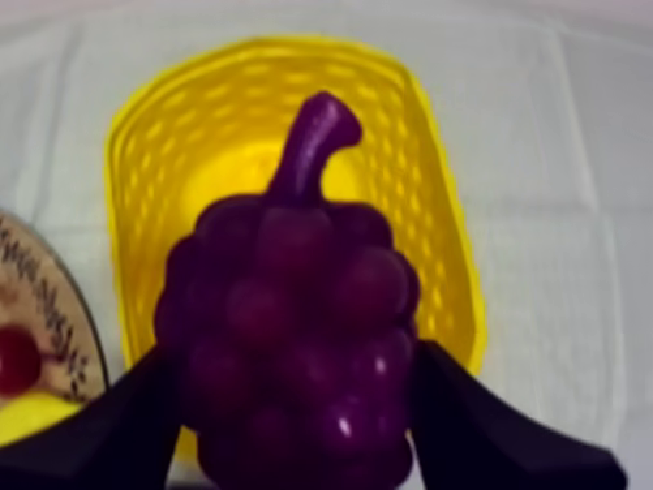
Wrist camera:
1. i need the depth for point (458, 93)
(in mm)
392 millimeters
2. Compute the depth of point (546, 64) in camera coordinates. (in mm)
409 millimeters
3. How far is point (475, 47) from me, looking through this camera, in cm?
40.4 centimeters
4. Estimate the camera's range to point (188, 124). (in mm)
303 millimeters
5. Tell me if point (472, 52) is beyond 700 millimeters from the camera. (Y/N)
N
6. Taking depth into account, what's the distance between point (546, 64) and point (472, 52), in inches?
2.9 inches
